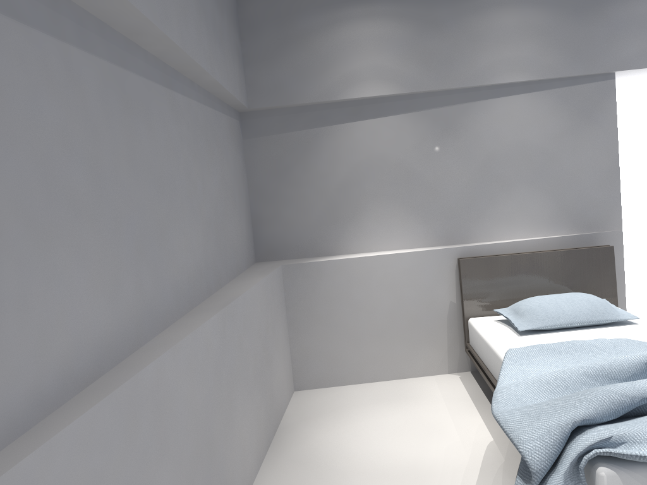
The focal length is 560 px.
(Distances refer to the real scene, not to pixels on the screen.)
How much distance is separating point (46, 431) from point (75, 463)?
0.11m

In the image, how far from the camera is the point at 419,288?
3.93m

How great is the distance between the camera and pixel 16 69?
52.8 inches

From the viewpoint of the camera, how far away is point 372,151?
4023mm

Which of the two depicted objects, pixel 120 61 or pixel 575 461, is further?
pixel 120 61

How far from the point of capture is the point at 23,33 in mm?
1385

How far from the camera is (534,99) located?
3924mm

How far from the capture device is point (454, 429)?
10.2 ft

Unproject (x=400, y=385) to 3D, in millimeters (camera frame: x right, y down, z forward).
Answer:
(528, 984, 3853)

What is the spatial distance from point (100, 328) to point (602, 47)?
12.2 feet

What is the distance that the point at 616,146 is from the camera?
12.9 feet

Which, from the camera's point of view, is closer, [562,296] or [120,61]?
[120,61]

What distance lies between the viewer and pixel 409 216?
4.05 m

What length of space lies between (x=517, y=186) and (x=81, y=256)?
10.5ft

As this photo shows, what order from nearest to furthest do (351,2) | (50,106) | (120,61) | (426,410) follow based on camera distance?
(50,106)
(120,61)
(426,410)
(351,2)

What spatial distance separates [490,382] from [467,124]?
1798mm

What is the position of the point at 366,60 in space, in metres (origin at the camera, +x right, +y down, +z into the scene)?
(0.30, -1.26, 3.88)

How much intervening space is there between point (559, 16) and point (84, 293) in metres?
3.62

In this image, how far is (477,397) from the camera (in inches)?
138

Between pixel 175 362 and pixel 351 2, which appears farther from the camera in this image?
pixel 351 2

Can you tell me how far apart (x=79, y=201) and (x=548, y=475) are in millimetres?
1710

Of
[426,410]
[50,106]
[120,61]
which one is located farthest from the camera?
[426,410]

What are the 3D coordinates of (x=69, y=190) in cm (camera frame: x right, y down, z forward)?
(-70, -14, 154)
